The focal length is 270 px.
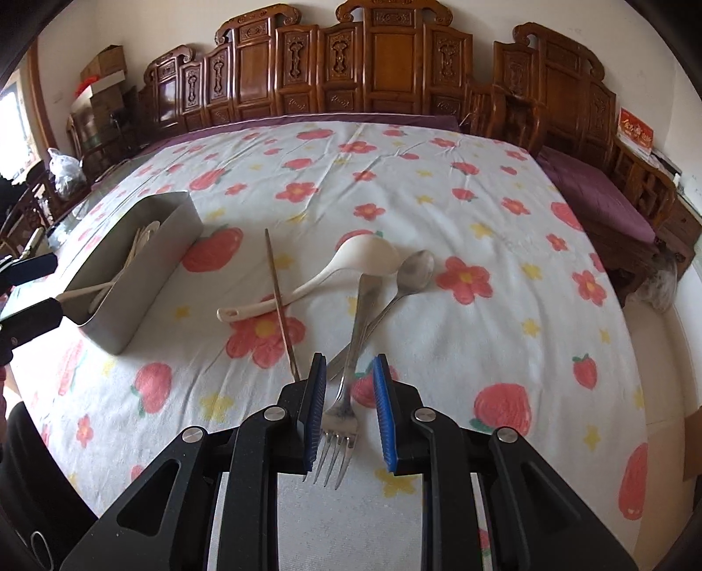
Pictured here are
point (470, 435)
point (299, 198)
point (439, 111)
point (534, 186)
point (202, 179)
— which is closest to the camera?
point (470, 435)

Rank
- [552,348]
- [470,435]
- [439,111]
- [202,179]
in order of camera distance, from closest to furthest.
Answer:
[470,435]
[552,348]
[202,179]
[439,111]

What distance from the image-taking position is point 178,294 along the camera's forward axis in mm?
239

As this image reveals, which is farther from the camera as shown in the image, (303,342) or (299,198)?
(299,198)

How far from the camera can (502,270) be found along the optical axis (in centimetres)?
23.8

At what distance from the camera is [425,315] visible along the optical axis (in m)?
0.211

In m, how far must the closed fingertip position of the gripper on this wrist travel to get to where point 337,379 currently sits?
0.057

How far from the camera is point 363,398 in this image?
172 mm

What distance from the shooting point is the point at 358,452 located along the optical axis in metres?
0.150

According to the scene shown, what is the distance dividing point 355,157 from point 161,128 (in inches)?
69.38

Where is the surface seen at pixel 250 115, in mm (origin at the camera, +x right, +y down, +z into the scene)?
(-522, -955, 1123)

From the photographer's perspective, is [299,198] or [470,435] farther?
[299,198]

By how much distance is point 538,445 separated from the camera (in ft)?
0.444

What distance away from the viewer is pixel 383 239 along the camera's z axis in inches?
9.67

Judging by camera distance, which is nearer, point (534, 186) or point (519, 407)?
point (519, 407)

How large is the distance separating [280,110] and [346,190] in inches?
45.03

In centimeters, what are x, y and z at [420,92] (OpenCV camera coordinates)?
(30.8, -88.8, 89.9)

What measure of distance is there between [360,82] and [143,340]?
49.64 inches

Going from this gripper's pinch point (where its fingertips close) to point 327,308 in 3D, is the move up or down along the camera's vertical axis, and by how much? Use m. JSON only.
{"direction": "up", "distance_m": 0.026}

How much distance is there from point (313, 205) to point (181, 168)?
0.412m

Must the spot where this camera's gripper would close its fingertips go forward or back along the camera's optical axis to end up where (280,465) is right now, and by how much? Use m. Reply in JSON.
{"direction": "back", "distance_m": 0.065}

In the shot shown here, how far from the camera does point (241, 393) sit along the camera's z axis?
0.577ft

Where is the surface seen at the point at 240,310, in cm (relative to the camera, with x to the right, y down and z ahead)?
(-9.0, 1.2, 21.1)

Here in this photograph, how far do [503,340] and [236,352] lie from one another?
0.214 m

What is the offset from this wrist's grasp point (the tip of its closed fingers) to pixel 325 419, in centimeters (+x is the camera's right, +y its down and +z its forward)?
(-1.7, 4.3, 3.4)

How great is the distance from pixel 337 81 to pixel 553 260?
1.207 meters

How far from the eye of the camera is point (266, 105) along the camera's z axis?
1077 mm
